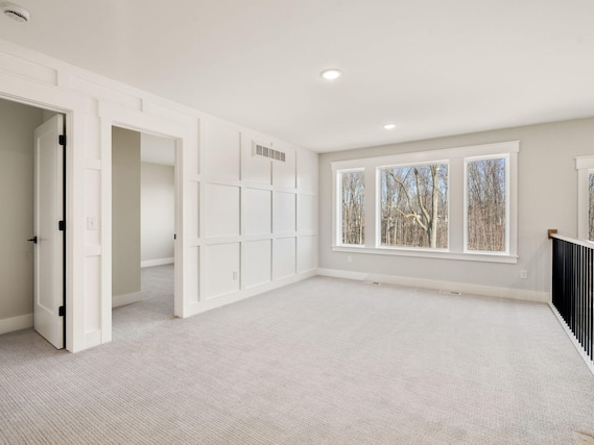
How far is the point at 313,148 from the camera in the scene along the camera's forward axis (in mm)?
6105

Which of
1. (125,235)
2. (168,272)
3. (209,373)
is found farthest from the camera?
(168,272)

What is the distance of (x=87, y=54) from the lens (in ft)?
8.41

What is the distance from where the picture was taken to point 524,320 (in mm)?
3730

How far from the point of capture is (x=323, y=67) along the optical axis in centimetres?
284

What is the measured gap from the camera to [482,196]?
5080 mm

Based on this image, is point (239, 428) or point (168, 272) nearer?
point (239, 428)

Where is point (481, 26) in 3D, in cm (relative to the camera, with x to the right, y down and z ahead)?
(129, -137, 226)

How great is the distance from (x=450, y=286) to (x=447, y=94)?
122 inches

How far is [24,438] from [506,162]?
5.94 m

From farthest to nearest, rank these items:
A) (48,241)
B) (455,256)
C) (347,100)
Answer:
1. (455,256)
2. (347,100)
3. (48,241)

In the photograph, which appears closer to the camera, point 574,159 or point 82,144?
point 82,144

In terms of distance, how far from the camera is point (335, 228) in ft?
21.0

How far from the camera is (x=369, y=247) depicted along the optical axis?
5989 mm

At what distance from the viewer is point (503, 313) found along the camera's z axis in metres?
4.00

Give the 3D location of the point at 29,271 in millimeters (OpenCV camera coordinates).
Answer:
(-2951, 542, 3402)

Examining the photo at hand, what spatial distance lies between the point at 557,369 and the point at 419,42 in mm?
2738

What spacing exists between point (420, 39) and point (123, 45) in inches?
89.7

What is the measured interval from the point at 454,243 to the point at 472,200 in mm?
731

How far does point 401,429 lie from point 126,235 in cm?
408

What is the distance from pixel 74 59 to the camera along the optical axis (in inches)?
104

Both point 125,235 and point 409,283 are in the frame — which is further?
point 409,283

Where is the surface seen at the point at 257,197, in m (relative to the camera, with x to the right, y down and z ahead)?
(-0.62, -0.39, 4.92)
